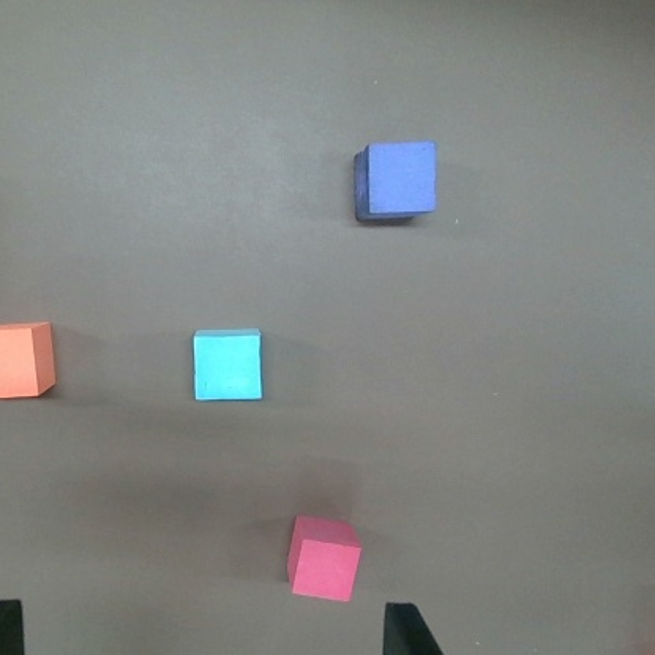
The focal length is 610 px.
For the block near [10, 355], what's the left/right correction for the gripper? -> Left: 20.1 centimeters.
At what distance from the camera does the free blue cube near [228, 354] appear? -> 55.7 centimeters.
Tell me the up/down offset of the block near [10, 355] relative to the end effector's line of sight in the wrist image. -> Up: 5.5 centimeters.
